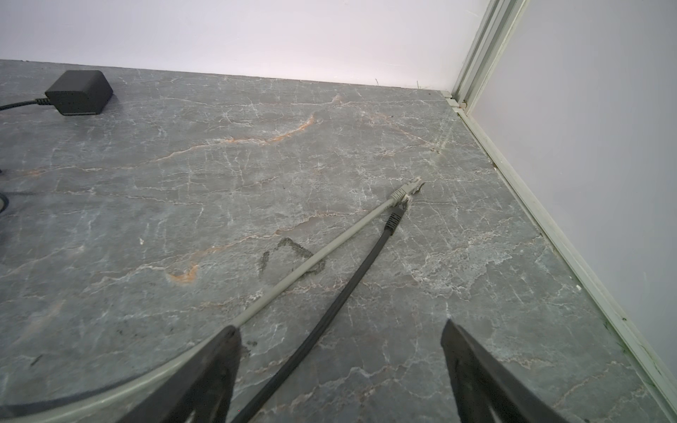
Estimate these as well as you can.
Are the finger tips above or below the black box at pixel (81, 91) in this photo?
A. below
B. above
A. below

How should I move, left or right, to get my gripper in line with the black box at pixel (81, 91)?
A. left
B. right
A. left

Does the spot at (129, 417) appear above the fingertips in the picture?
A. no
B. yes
A. no

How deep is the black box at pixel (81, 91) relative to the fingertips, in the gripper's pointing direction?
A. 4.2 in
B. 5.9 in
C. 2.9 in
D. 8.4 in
D. 8.4 in

